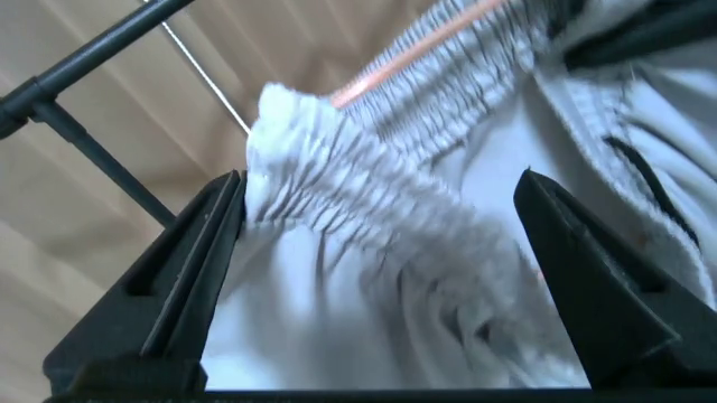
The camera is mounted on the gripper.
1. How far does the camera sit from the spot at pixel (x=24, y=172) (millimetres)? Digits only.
522
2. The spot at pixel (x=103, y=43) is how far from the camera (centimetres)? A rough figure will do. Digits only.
39
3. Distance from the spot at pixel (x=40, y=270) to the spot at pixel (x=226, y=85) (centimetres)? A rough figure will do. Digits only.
43
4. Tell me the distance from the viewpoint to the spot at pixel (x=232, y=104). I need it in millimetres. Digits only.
615
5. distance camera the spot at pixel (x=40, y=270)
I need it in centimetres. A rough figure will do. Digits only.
58
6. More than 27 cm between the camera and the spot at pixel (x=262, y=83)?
Yes.
